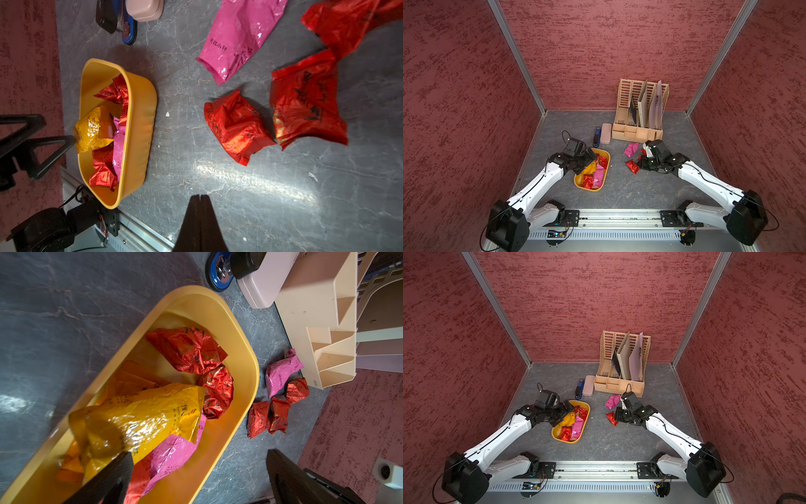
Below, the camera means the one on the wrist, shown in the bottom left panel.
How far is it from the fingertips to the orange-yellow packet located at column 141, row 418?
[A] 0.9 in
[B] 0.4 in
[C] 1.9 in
C
